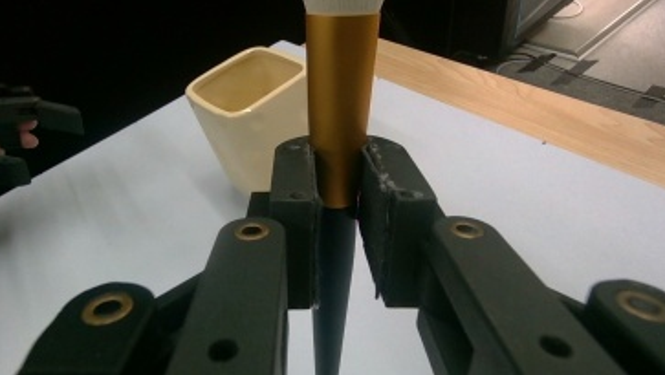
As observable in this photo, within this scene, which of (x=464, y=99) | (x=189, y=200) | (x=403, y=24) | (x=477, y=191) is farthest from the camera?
(x=403, y=24)

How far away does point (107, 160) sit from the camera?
1.514 ft

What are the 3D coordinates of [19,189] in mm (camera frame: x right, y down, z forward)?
(-370, 2, 450)

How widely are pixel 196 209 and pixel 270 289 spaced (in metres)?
0.341

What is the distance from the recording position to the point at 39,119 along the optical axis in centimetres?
34.8

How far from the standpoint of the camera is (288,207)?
76mm

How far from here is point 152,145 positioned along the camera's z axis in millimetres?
467

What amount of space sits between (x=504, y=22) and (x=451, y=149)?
1.324 metres

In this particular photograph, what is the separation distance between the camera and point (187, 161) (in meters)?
0.432

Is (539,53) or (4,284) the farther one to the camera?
(539,53)

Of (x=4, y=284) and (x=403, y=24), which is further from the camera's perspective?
(x=403, y=24)

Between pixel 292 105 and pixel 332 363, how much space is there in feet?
0.689

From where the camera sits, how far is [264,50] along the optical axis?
336 millimetres

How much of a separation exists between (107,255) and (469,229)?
36.8cm

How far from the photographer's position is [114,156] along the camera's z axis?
0.465 meters

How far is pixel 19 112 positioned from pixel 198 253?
20.7cm

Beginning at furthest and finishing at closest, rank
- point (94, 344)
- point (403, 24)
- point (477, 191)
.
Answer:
point (403, 24) → point (477, 191) → point (94, 344)

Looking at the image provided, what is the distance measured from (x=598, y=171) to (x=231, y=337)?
1.180 ft

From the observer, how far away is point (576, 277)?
268 mm

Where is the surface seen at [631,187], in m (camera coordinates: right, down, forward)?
(0.227, 0.000, 0.312)

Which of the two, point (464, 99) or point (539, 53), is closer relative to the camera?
point (464, 99)

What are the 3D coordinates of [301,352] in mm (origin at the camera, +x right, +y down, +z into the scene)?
(-21, 109, 263)

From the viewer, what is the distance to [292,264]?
0.080 m
